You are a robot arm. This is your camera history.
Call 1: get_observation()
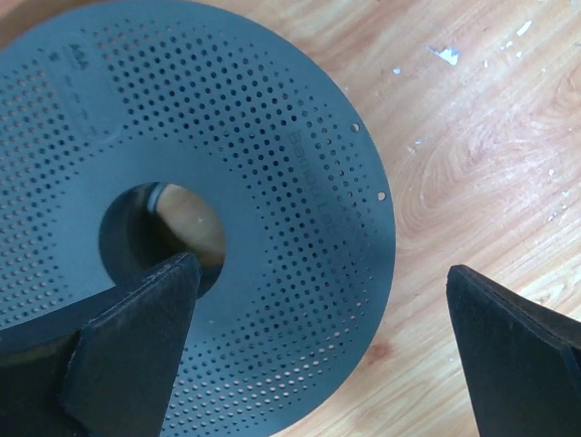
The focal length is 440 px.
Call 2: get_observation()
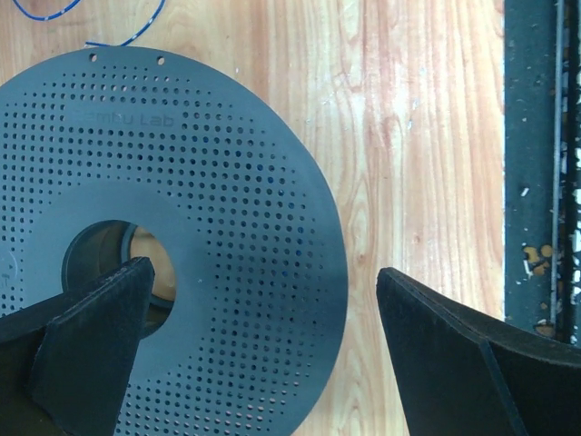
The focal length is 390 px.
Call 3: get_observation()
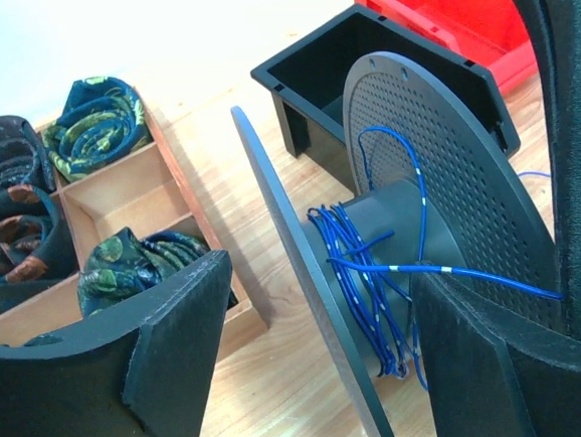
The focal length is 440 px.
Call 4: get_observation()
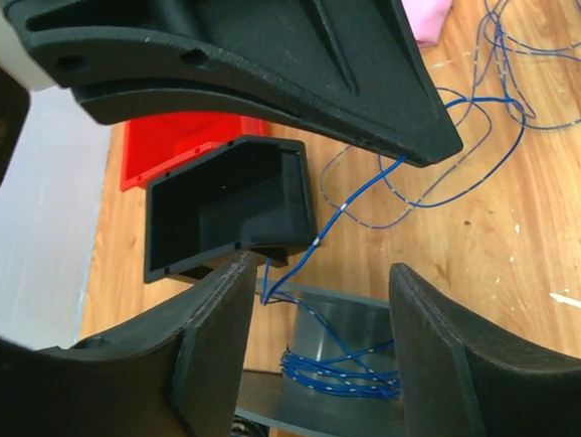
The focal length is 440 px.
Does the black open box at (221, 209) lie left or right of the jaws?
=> left
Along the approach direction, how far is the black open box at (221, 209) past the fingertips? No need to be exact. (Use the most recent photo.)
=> 258 mm
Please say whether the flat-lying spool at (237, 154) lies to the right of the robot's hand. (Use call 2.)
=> no
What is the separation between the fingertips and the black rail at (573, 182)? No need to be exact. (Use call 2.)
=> 170 mm
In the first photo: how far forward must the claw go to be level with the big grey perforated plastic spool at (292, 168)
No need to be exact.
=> 46 mm
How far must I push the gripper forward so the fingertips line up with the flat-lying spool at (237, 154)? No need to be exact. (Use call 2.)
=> 40 mm
